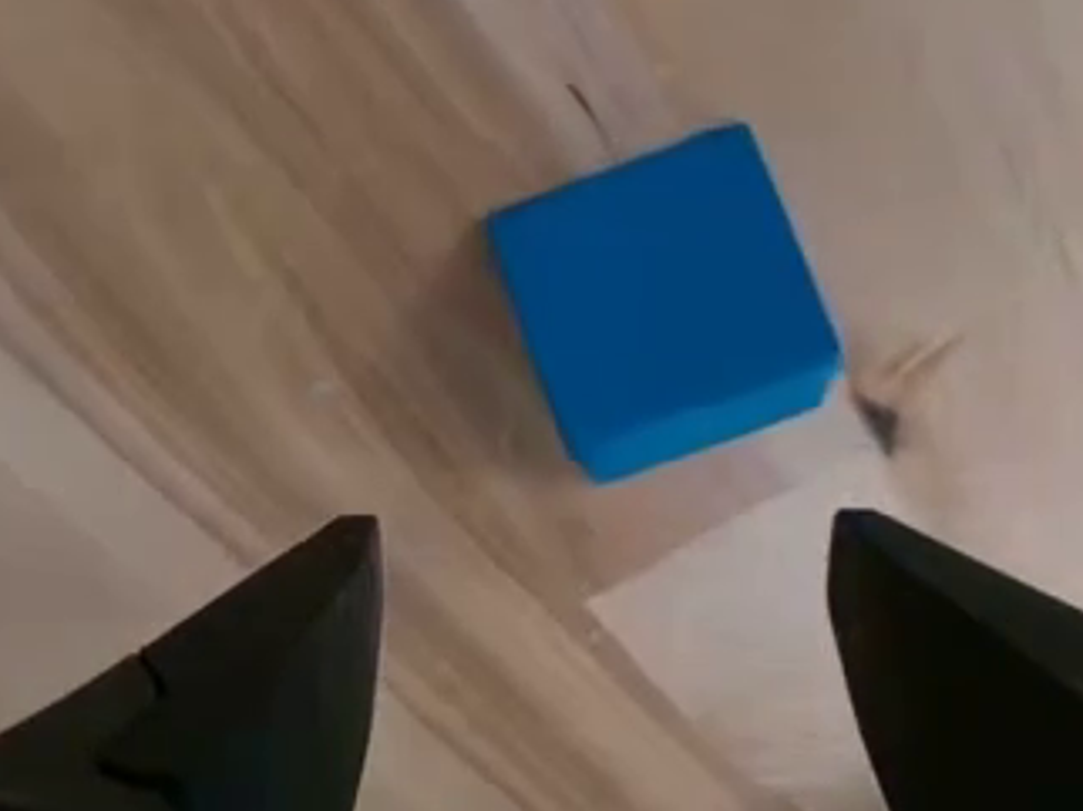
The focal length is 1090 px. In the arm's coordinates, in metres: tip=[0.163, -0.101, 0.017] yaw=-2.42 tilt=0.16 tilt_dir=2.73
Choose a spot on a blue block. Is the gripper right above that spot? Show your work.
Blue block: pixel (647, 254)
Spot straight below the gripper: (601, 476)
Gap right in the picture ≈ 0.006 m
Gap up in the picture ≈ 0.022 m
Picture right, in the arm's axes = (cos(yaw), sin(yaw)) = (cos(-2.42), sin(-2.42)) = (-0.751, -0.661)
Picture up, in the arm's axes = (-sin(yaw), cos(yaw)) = (0.661, -0.751)
Move = gap right * picture right + gap up * picture up = 0.006 * (-0.751, -0.661) + 0.022 * (0.661, -0.751) = (0.010, -0.020) m
Goal = tip + move = (0.163, -0.101) + (0.010, -0.020) = (0.173, -0.121) m
Distance to move = sqrt(0.010^2 + (-0.020)^2) = 0.022 m
Lined up (within 0.02 m)? 0.022 >= 0.02, so no
